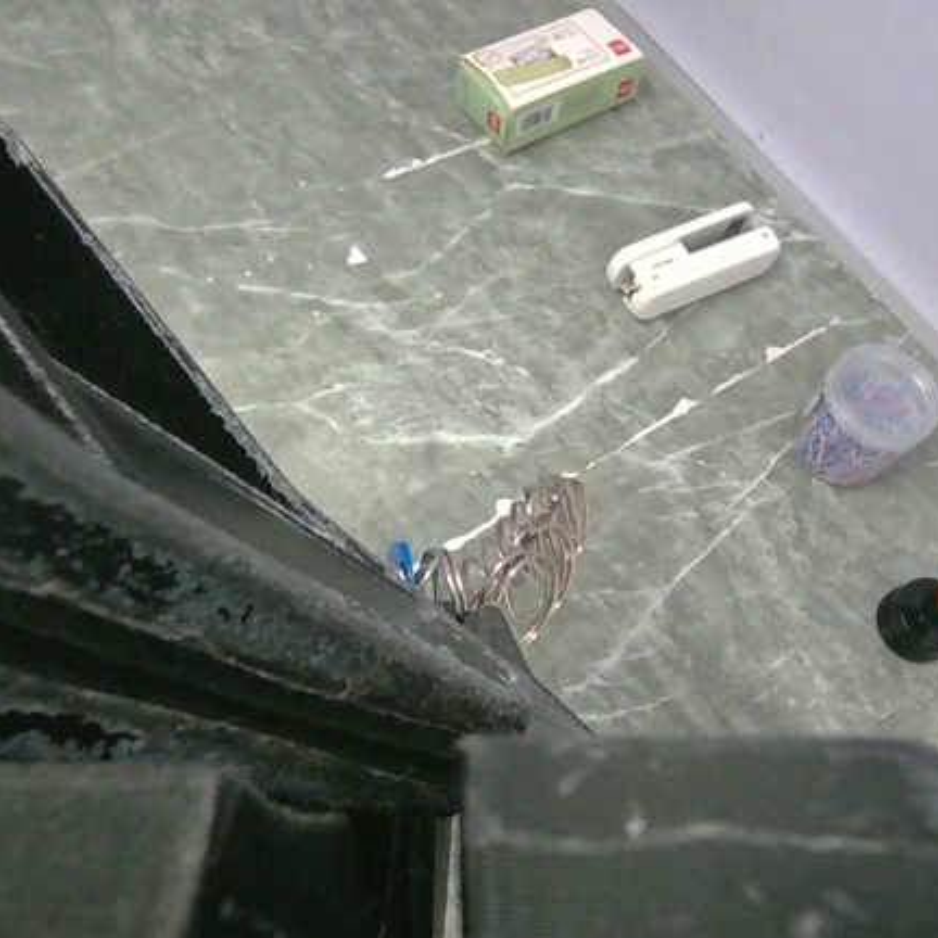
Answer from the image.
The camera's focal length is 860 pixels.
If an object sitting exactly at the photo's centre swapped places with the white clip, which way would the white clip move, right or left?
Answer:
left
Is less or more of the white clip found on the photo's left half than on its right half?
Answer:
less
